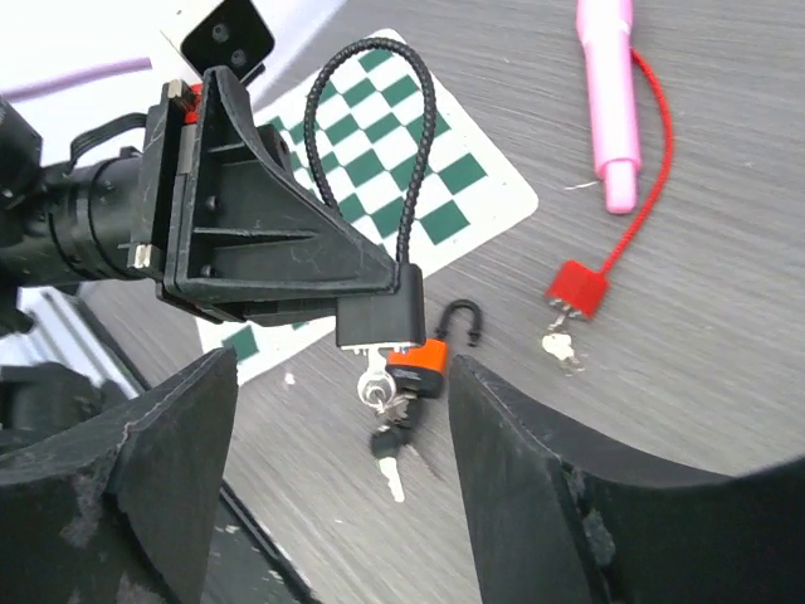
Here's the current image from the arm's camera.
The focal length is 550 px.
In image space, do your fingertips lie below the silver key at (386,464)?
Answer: No
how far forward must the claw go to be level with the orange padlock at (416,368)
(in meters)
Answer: 0.14 meters
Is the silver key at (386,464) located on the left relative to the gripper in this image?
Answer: No
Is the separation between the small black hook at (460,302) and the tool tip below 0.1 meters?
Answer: No
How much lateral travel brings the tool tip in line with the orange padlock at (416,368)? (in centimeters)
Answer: Right by 5 centimeters
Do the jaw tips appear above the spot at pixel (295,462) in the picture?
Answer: Yes
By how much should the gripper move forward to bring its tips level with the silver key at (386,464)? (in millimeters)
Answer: 83 millimeters
